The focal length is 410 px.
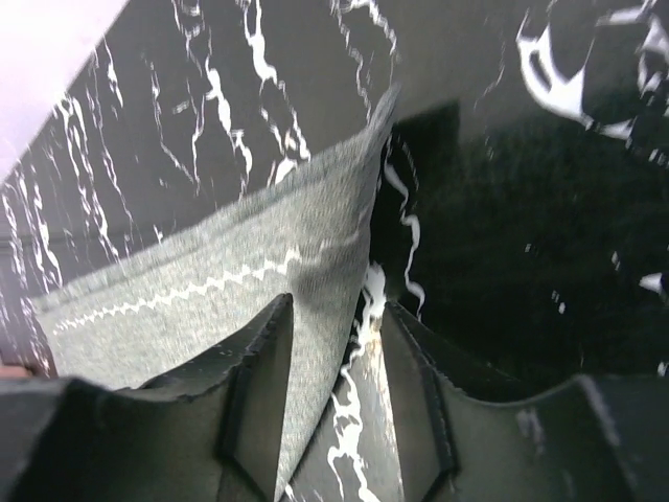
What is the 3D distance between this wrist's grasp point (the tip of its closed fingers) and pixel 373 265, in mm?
22

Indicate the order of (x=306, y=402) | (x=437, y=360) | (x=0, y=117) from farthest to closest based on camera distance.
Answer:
(x=0, y=117), (x=306, y=402), (x=437, y=360)

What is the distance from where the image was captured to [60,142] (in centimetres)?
33.0

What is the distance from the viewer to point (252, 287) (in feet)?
0.623

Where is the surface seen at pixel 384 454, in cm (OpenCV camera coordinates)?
(1.9, 8.2, 16.8)

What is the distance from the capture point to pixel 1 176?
438 millimetres

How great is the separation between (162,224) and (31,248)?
0.938 feet

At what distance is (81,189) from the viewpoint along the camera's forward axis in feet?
1.044

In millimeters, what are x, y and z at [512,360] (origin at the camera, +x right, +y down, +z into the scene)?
(54, 33, 127)

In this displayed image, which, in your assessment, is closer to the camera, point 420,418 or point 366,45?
point 420,418

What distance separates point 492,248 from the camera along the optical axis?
0.125m

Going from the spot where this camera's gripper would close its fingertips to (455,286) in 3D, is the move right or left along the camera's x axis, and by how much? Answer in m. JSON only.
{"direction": "right", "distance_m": 0.040}

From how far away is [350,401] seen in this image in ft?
0.573

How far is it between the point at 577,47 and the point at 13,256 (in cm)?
59.7

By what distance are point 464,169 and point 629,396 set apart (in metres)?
0.102

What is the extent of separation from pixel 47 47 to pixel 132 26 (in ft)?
0.230

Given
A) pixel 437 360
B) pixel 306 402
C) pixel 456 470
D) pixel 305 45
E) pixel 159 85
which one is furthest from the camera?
pixel 159 85

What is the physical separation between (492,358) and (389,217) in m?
0.058

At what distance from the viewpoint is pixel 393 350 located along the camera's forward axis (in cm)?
12.1

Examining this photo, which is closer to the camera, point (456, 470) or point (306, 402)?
point (456, 470)

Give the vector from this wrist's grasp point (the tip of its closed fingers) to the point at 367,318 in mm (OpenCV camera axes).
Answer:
(13, 5, 12)

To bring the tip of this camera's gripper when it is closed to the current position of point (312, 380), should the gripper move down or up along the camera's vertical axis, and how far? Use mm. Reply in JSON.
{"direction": "down", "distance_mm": 35}

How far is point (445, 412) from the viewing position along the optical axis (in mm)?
61

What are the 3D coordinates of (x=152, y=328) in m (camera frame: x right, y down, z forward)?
(-0.122, 0.048, 0.266)

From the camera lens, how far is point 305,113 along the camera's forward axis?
16.2cm

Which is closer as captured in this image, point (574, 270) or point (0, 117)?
point (574, 270)
